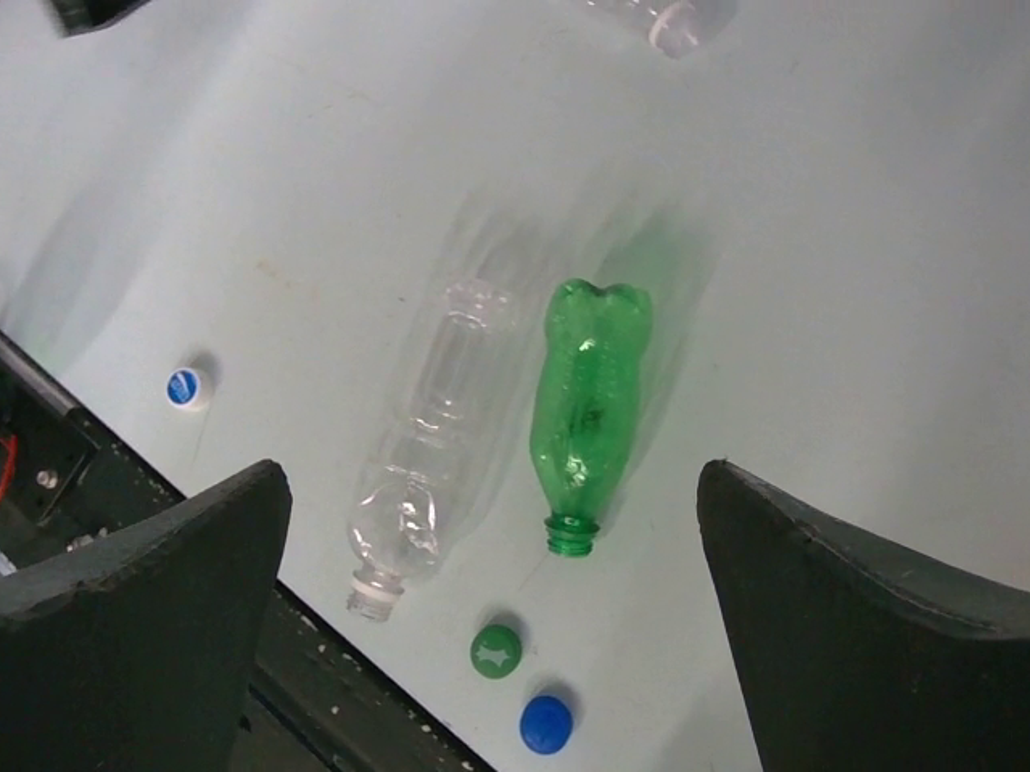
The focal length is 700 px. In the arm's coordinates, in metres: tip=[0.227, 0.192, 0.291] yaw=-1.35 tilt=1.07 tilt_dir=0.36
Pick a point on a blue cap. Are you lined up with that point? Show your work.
Blue cap: pixel (546, 716)
Spot straight below the gripper: (606, 493)
Offset right in the image ≈ -0.041 m
Offset up in the image ≈ -0.127 m
Image right, in the arm's axes = (cos(yaw), sin(yaw)) = (cos(-1.35), sin(-1.35)) = (0.219, -0.976)
Image up, in the arm's axes = (-sin(yaw), cos(yaw)) = (0.976, 0.219)
Move = offset right × image right + offset up × image up = -0.041 × (0.219, -0.976) + (-0.127) × (0.976, 0.219) = (-0.133, 0.012) m
Goal = tip + move = (0.227, 0.192) + (-0.133, 0.012) = (0.094, 0.204) m
Distance to move = √((-0.133)² + 0.012²) = 0.134 m
Lined up (within 0.02 m)? 0.134 ≥ 0.02, so no
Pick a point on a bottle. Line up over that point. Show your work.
Bottle: pixel (599, 320)
Spot straight below the gripper: (606, 493)
Offset right in the image ≈ 0.002 m
Offset up in the image ≈ 0.094 m
Image right, in the arm's axes = (cos(yaw), sin(yaw)) = (cos(-1.35), sin(-1.35)) = (0.219, -0.976)
Image up, in the arm's axes = (-sin(yaw), cos(yaw)) = (0.976, 0.219)
Move = offset right × image right + offset up × image up = 0.002 × (0.219, -0.976) + 0.094 × (0.976, 0.219) = (0.092, 0.019) m
Goal = tip + move = (0.227, 0.192) + (0.092, 0.019) = (0.319, 0.211) m
Distance to move = √(0.092² + 0.019²) = 0.094 m
Lined up before moving (within 0.02 m)? 0.094 ≥ 0.02, so no
